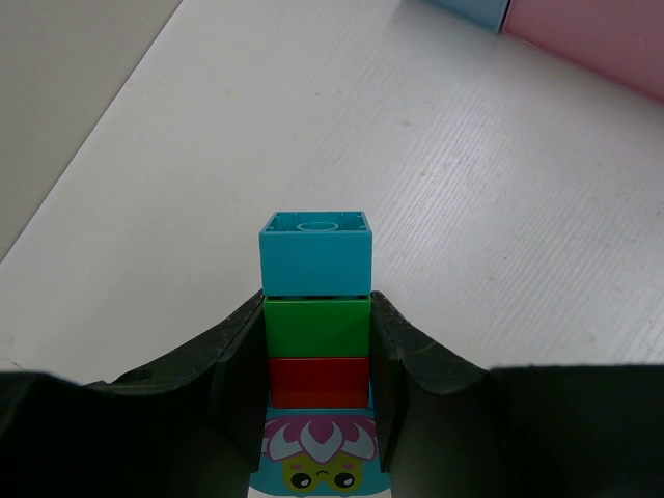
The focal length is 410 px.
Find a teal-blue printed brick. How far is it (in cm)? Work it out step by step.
Location: (314, 253)
Endpoints: (260, 254), (370, 254)
Span in the image = 370 - 260 = 110 px
True span ~ 3.2 cm
Depth = focal length * true span / span in the image = 410 * 3.2 / 110 = 11.9 cm
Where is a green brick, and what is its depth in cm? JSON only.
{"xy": [303, 327], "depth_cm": 12.3}
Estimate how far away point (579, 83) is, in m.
0.258
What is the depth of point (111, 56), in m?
0.296
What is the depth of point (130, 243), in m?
0.295
